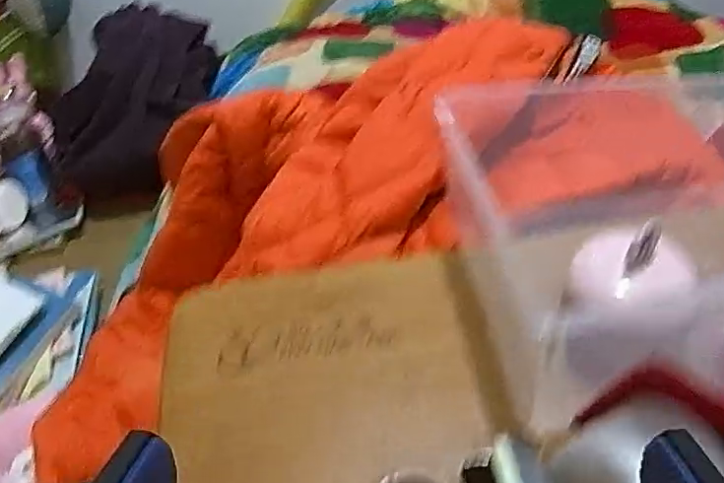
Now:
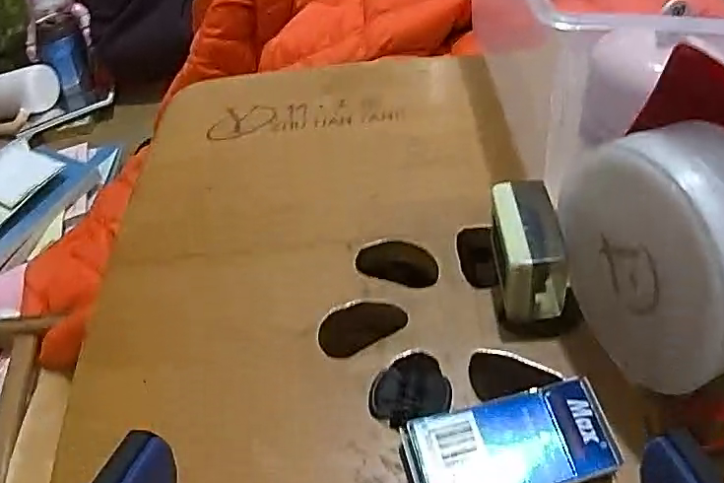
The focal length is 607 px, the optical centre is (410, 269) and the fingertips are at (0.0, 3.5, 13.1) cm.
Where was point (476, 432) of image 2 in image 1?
out of view
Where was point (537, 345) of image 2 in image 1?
out of view
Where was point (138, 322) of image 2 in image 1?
out of view
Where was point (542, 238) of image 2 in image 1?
out of view
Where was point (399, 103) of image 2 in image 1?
[392, 321]
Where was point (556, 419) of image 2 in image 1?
out of view
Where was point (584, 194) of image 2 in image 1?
[567, 473]
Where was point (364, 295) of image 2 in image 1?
out of view
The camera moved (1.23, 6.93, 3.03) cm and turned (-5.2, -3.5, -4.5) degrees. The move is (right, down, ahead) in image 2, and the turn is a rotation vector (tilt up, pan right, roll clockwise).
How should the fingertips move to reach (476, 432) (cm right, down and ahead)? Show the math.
Same point in image 1: out of view, so can't triangulate
Estimated depth ~ 14.4 cm
Right of the camera = (x - centre x) * depth / focal length = (476 - 410) * 14.4 / 607 = 1.6 cm
Down from the camera = (y - centre y) * depth / focal length = (432 - 269) * 14.4 / 607 = 3.9 cm
From the fingertips = (right, down, depth) - fingertips = (1.6, 3.9, 14.4) - (0.0, 3.5, 13.1) = (1.6, 0.4, 1.3) cm
Would the fingertips close on that exact spot? maybe
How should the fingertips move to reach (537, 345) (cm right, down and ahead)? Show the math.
Same point in image 1: out of view, so can't triangulate
Estimated depth ~ 17.0 cm
Right of the camera = (x - centre x) * depth / focal length = (537 - 410) * 17.0 / 607 = 3.6 cm
Down from the camera = (y - centre y) * depth / focal length = (345 - 269) * 17.0 / 607 = 2.1 cm
From the fingertips = (right, down, depth) - fingertips = (3.6, 2.1, 17.0) - (0.0, 3.5, 13.1) = (3.6, -1.4, 3.9) cm
Would the fingertips close on that exact spot? no
